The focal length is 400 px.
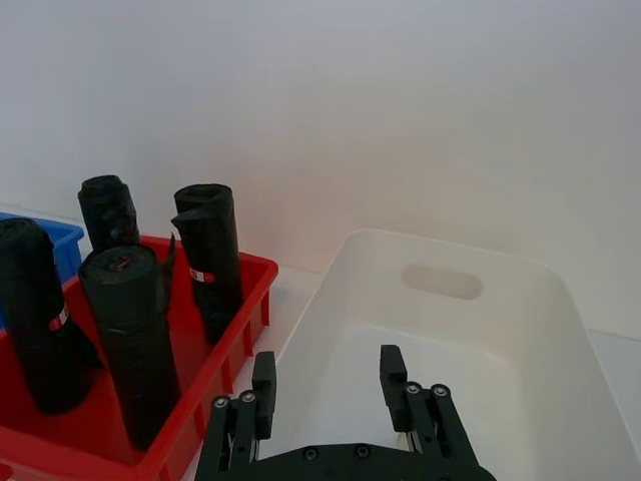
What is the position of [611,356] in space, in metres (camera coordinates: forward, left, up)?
(0.423, -0.317, -0.125)

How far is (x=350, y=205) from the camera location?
469 mm

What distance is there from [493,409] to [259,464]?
0.301 metres

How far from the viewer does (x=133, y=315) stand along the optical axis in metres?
0.233

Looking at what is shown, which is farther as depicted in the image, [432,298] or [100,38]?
[100,38]

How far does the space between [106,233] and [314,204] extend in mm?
231

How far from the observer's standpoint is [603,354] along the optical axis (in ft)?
1.395

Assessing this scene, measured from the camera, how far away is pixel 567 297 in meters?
0.312

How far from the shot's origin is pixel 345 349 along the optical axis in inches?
15.65

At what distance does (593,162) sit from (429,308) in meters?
0.209

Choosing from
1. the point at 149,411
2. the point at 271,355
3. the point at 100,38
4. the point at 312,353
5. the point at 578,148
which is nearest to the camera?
the point at 271,355

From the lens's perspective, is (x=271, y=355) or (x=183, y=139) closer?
(x=271, y=355)

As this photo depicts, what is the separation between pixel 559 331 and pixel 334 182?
0.267 m

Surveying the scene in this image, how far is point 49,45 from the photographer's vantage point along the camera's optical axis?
0.470 m

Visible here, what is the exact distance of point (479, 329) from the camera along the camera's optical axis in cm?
39.9

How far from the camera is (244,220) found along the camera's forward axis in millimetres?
523

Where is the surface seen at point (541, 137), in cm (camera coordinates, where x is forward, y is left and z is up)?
(37.4, -21.2, 9.8)

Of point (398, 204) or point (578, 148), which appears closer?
point (578, 148)

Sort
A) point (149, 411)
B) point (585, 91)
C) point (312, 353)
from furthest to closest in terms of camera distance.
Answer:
point (585, 91), point (312, 353), point (149, 411)

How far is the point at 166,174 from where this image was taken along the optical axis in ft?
1.705

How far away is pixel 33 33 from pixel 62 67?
45 millimetres

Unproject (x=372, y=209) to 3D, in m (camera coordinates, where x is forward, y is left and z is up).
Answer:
(0.463, -0.062, 0.036)

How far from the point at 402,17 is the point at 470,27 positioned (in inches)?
2.40
